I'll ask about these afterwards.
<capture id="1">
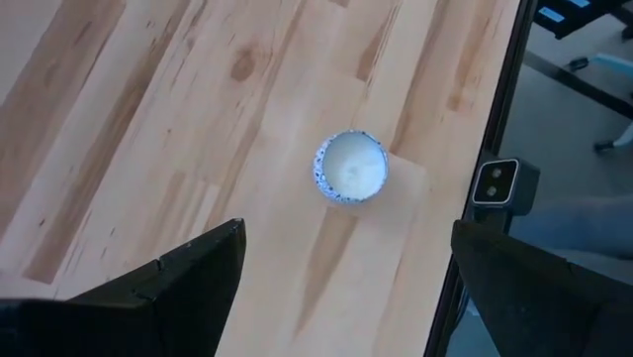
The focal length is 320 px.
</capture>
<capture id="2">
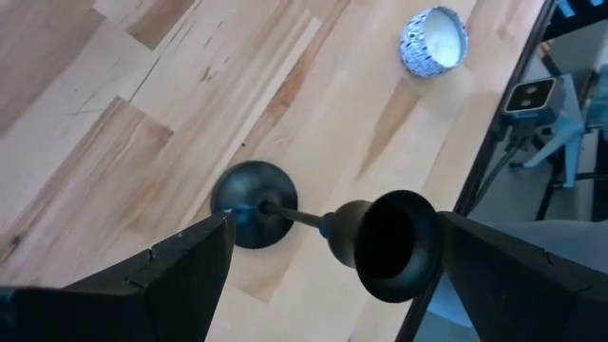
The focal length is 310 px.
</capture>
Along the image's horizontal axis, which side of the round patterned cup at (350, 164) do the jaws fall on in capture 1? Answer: left
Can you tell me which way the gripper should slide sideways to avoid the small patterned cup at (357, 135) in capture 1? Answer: left
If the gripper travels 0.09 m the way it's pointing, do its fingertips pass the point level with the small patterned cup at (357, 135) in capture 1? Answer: no
